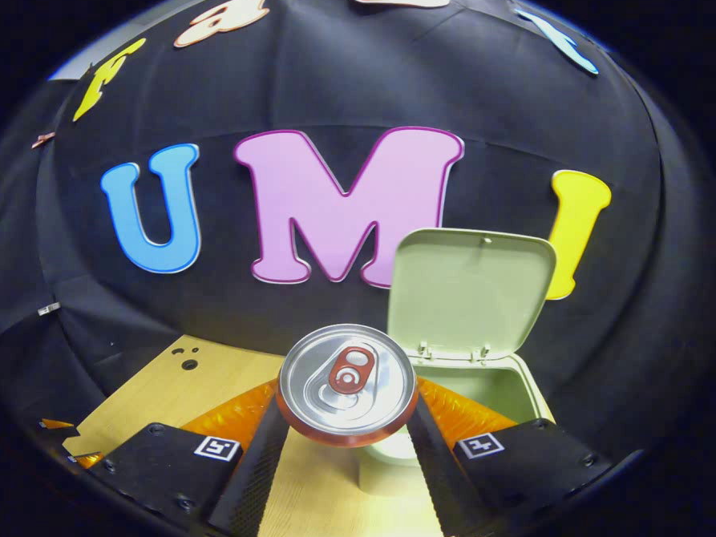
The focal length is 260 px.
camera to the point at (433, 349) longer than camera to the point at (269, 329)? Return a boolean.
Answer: false
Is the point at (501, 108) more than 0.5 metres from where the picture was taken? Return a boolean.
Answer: false
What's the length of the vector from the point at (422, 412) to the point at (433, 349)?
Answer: 0.227 metres
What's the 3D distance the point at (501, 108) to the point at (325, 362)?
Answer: 0.428 metres
